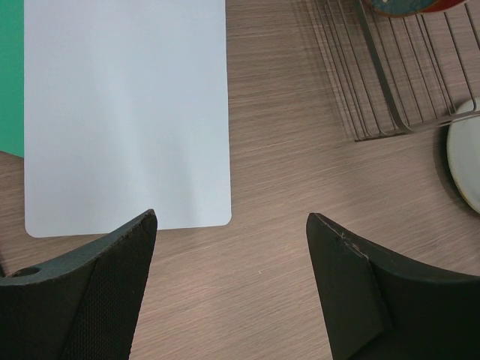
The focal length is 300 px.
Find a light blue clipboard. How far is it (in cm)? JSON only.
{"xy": [124, 112], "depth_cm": 33.2}
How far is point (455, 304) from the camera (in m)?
0.05
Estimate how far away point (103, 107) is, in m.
0.33
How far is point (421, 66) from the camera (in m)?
0.51
